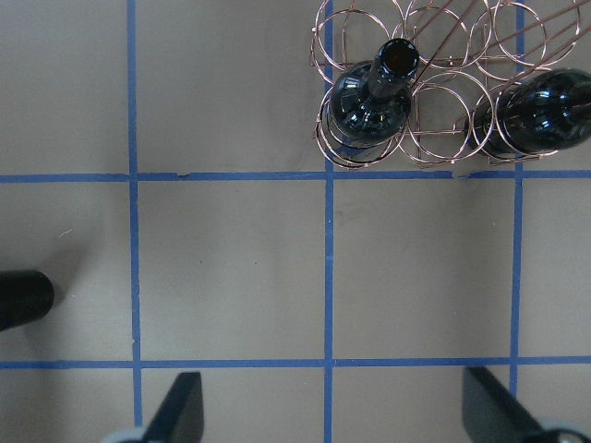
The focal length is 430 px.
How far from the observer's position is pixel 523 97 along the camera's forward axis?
392mm

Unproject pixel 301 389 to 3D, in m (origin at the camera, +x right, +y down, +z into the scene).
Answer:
(0.001, 0.220, 0.549)

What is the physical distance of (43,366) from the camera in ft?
1.787

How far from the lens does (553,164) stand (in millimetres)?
535

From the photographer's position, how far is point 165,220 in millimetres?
536

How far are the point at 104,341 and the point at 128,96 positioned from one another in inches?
12.26

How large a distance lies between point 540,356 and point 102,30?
688mm

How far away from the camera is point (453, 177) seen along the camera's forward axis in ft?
1.755

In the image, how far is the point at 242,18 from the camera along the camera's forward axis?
1.718 feet

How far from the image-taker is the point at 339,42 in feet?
1.726

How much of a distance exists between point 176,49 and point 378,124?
0.986 feet

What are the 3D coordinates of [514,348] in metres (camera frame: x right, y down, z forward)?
(0.275, 0.167, 0.547)

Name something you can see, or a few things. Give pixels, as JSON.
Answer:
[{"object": "basket", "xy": [434, 149]}]

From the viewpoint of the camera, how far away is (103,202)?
534mm

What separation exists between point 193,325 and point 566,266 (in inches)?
18.94
